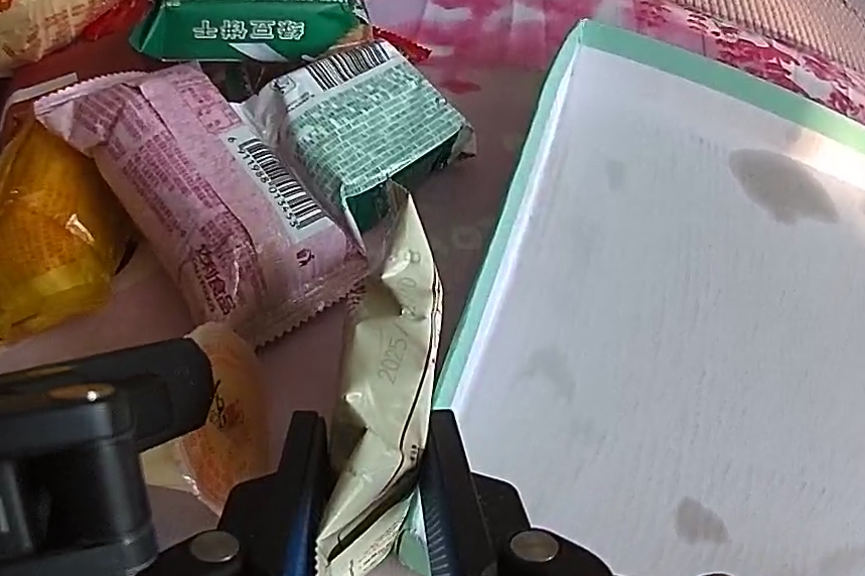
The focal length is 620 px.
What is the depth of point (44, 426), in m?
0.052
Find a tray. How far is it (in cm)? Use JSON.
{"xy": [747, 339], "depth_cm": 18.1}
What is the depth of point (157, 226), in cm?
16.7
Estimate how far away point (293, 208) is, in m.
0.179
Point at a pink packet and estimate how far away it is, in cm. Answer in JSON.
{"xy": [255, 253], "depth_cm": 16.6}
